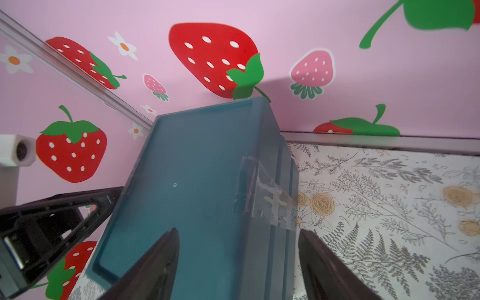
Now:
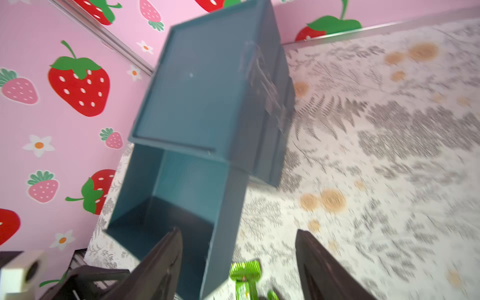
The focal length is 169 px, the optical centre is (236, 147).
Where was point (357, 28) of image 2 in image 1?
[395, 135]
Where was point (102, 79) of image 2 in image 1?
[98, 141]
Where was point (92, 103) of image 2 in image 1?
[82, 168]
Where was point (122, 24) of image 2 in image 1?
[127, 91]
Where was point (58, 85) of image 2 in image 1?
[46, 152]
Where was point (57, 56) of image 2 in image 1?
[51, 122]
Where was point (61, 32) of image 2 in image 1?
[62, 97]
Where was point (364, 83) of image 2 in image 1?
[417, 223]
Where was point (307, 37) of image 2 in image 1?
[330, 131]
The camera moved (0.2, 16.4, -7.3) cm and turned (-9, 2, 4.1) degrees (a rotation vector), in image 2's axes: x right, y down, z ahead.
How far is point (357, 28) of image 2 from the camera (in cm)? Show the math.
In image 1: (395, 135)
Lens distortion: small, but non-square pixels can throw off triangulation
Estimated depth ~ 39.2 cm
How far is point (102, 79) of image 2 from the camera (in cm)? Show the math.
In image 1: (98, 141)
Lens distortion: small, but non-square pixels can throw off triangulation
Estimated depth ~ 64.1 cm
